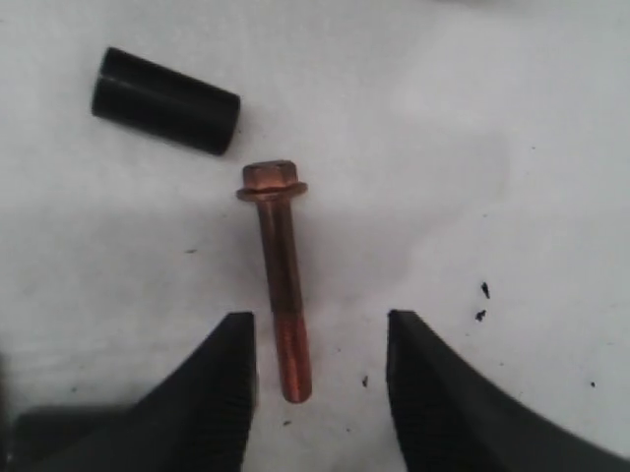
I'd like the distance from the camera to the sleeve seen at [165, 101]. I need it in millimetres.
134 mm

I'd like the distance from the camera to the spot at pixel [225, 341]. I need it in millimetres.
98 mm

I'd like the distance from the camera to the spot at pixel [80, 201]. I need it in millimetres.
142 mm

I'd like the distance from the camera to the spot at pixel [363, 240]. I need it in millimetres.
175 mm

